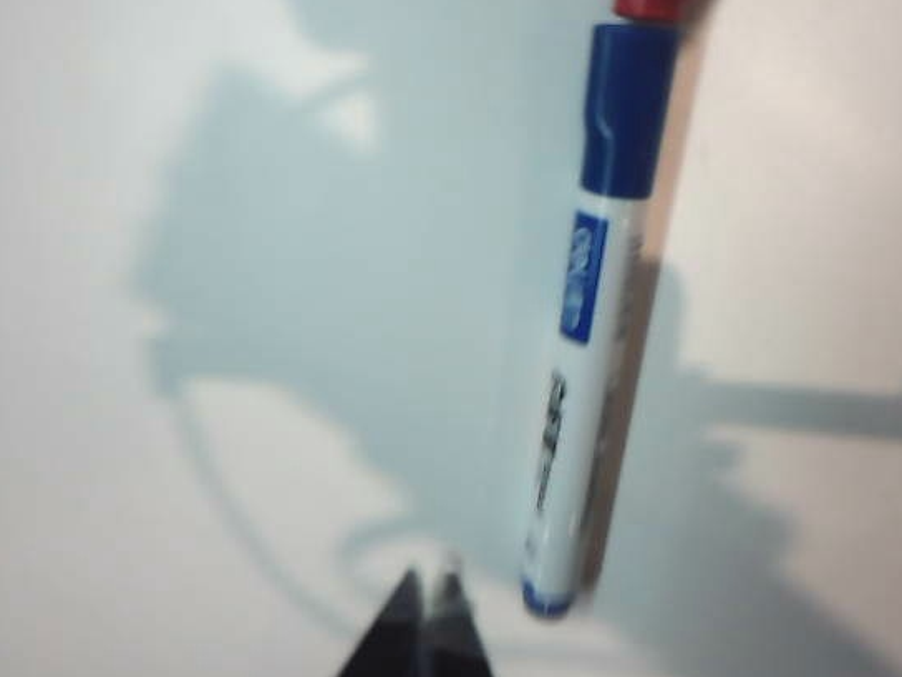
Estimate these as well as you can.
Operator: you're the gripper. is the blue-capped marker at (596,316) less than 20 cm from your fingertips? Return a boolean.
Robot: true
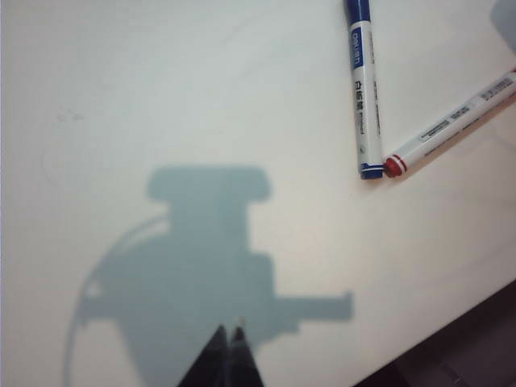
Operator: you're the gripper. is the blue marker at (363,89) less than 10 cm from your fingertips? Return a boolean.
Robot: false
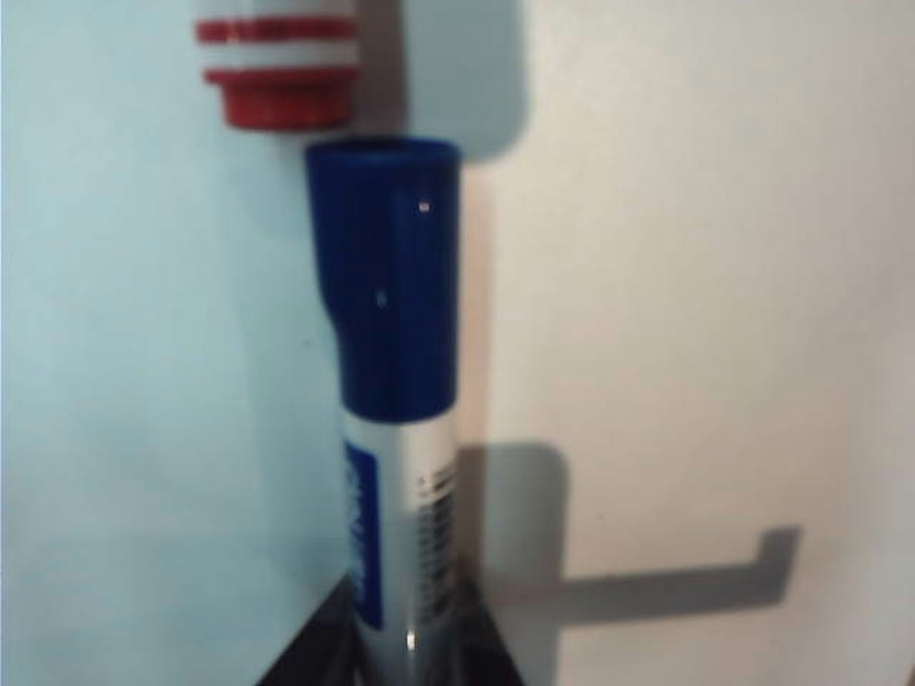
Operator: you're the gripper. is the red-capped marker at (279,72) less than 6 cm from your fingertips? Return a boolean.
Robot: false
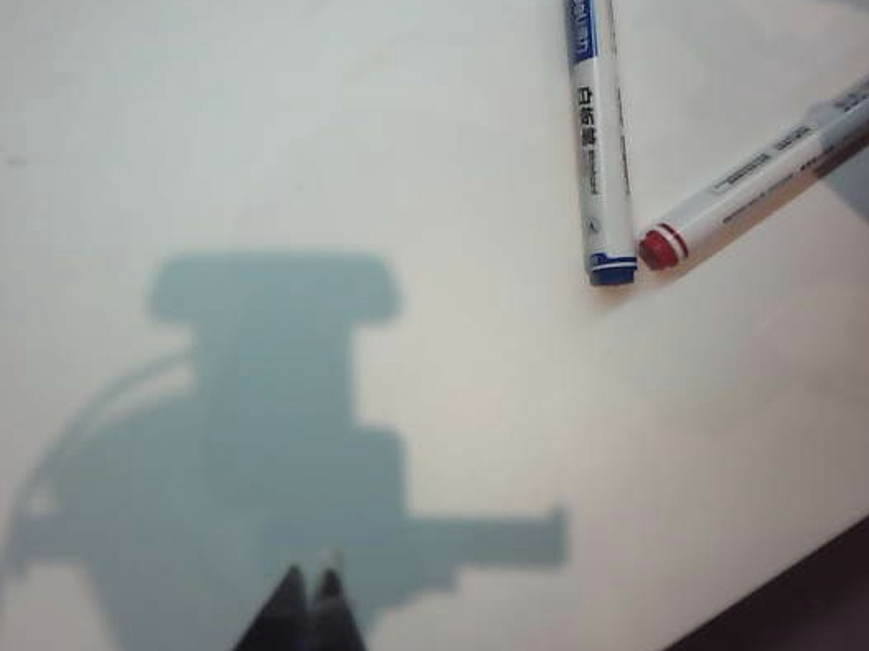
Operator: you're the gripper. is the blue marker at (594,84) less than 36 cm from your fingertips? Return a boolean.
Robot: true
